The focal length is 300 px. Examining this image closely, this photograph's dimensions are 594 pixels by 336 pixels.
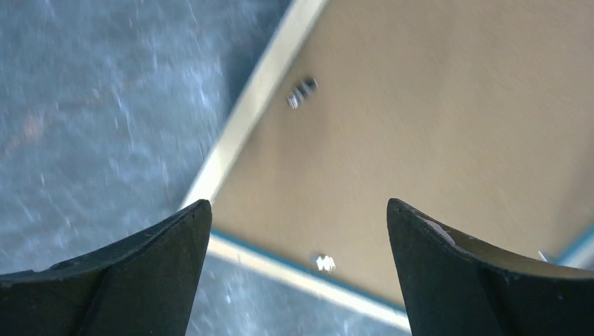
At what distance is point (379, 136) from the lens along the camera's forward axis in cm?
22.3

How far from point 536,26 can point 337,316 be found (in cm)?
28.6

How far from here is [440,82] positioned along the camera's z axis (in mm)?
211

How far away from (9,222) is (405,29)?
0.317 meters

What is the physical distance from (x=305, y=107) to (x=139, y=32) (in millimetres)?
112

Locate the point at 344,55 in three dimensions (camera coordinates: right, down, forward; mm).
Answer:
(28, -74, 198)

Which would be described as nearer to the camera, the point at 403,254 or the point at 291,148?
the point at 403,254

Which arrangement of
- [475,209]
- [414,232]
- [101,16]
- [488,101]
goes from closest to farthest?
[414,232] < [101,16] < [488,101] < [475,209]

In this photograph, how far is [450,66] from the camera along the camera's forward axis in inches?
8.11

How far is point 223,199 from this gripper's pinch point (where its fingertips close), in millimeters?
100

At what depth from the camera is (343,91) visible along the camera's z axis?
8.16 inches

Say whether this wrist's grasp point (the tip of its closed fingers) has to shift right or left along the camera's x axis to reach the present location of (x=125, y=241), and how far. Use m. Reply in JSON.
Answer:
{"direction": "left", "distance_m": 0.053}

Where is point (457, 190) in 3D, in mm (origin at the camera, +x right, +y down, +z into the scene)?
(128, 17, 249)

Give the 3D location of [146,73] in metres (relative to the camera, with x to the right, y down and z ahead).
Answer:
(-0.099, -0.061, 0.191)

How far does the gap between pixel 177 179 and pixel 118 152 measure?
0.044 metres

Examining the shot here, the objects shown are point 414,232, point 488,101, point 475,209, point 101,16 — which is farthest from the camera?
point 475,209

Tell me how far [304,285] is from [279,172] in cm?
11.0

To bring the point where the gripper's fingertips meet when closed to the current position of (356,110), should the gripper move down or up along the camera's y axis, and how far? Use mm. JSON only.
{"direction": "up", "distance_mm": 60}

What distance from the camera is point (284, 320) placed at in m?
0.294

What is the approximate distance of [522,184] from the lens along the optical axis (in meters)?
0.252

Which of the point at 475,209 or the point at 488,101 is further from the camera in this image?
the point at 475,209

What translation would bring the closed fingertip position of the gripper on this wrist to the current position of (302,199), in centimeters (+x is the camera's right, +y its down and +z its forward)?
(0.3, 0.5, 8.9)

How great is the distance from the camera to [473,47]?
0.201 metres

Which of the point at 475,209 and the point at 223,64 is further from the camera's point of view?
the point at 475,209

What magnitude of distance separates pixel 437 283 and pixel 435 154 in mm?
159

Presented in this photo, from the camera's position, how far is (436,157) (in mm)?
234

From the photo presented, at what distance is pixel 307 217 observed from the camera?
0.806ft
